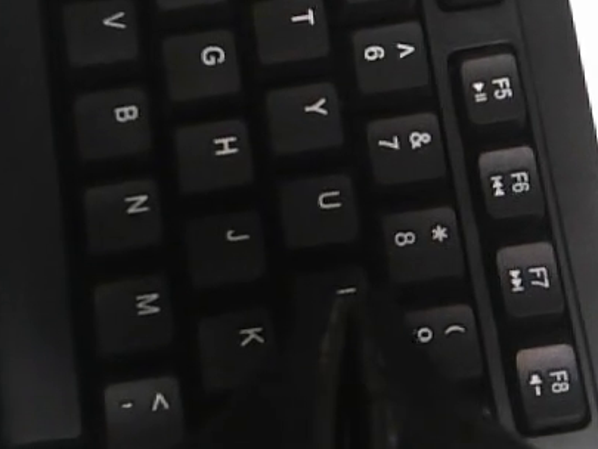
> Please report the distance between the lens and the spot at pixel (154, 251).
The distance between the lens and the spot at pixel (154, 251) is 14.6 centimetres.
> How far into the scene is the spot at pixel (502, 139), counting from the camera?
From the lens, the spot at pixel (502, 139) is about 14.4 centimetres away.
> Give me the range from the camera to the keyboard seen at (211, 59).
The keyboard seen at (211, 59) appears at a camera distance of 14.8 centimetres.
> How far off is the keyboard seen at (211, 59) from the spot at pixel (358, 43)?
Between the spot at pixel (358, 43) and the keyboard seen at (211, 59), the distance is 3.0 centimetres.
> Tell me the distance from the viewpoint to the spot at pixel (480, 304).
The distance from the camera to the spot at pixel (480, 304) is 14.2 centimetres.
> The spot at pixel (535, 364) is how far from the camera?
The spot at pixel (535, 364) lies at roughly 13.9 centimetres from the camera.
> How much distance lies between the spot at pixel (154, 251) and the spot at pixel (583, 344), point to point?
The distance of the spot at pixel (154, 251) from the spot at pixel (583, 344) is about 8.6 centimetres.
